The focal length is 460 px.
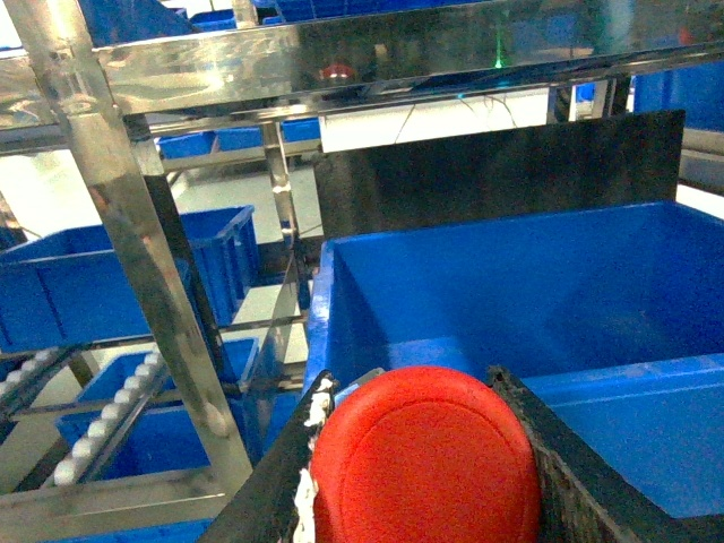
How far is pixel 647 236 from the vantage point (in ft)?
1.98

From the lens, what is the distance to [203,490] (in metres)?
0.45

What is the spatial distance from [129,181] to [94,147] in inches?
0.99

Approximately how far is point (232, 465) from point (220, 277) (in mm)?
426

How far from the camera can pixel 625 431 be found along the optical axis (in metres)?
0.30

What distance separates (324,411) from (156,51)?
0.24m

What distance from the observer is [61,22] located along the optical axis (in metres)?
0.23

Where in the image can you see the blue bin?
(498, 294)

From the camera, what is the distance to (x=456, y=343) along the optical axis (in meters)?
0.62

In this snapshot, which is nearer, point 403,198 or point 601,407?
point 601,407

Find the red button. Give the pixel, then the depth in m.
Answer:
(421, 466), 0.068 m

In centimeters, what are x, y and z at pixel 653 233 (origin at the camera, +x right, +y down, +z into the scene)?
(37.1, -6.9, 60.0)

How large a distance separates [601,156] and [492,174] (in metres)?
0.14

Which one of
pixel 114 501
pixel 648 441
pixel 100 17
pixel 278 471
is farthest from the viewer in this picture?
pixel 114 501

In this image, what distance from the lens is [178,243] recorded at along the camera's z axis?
328mm

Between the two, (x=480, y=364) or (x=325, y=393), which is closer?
(x=325, y=393)

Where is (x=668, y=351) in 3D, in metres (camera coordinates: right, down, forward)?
(0.366, 0.081, 0.563)

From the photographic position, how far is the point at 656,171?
59.0cm

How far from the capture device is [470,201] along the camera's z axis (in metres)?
0.59
